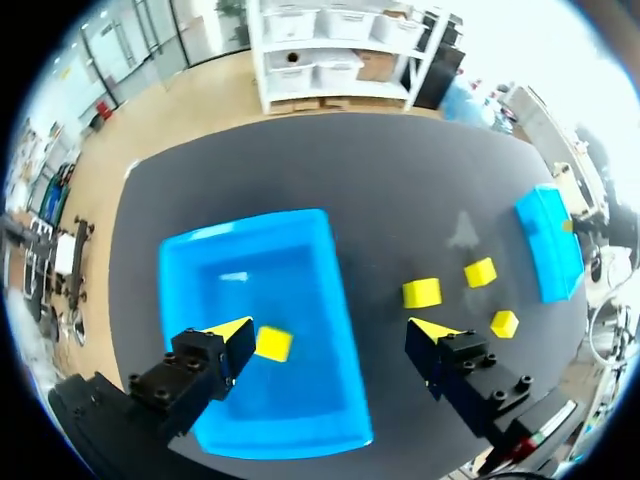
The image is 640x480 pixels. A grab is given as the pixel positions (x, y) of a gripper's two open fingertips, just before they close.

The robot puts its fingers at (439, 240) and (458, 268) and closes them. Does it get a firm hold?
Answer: No

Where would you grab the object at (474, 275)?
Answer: [[466, 263], [482, 288]]

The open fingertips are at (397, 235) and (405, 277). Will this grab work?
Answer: No

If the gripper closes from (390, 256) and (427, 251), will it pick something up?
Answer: No

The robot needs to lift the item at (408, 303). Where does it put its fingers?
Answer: [[412, 263], [419, 325]]

